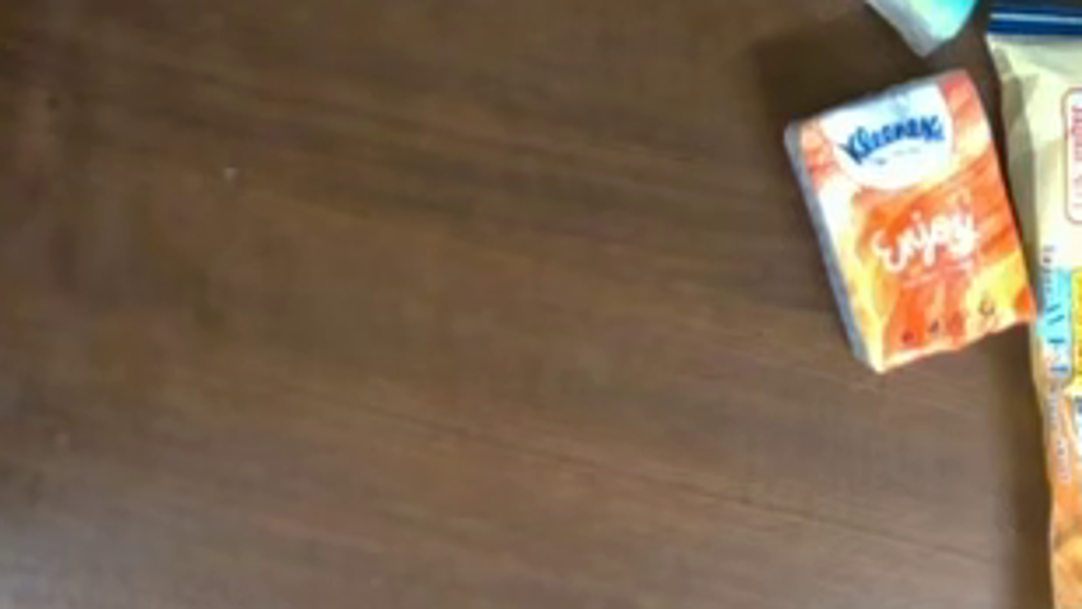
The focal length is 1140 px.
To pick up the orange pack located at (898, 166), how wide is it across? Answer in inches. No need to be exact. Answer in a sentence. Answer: The orange pack located at (898, 166) has a width of 2in.
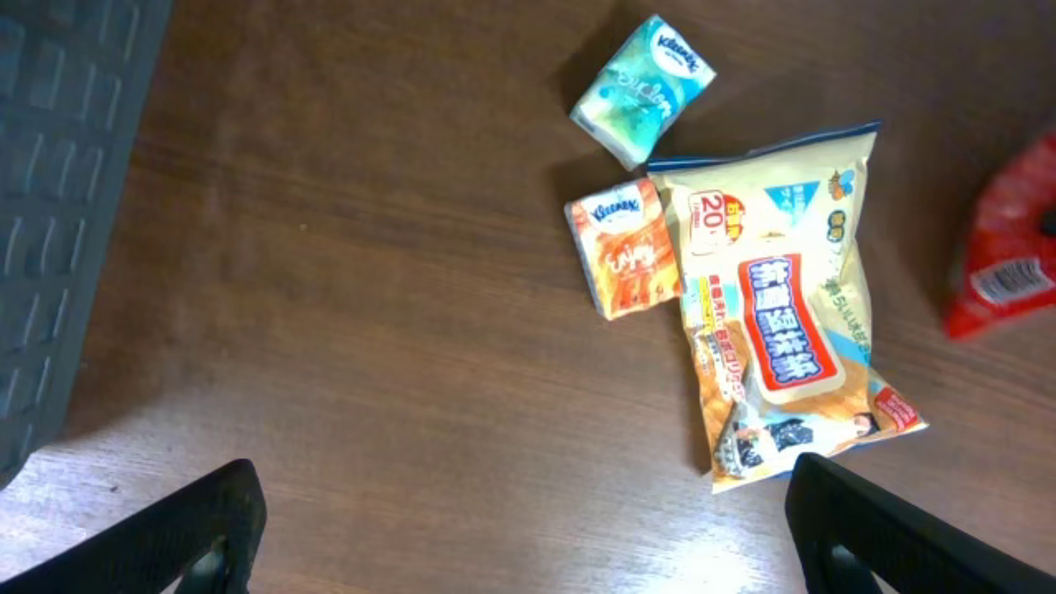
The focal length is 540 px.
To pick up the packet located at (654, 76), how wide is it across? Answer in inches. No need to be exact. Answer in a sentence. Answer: The packet located at (654, 76) has a width of 2in.
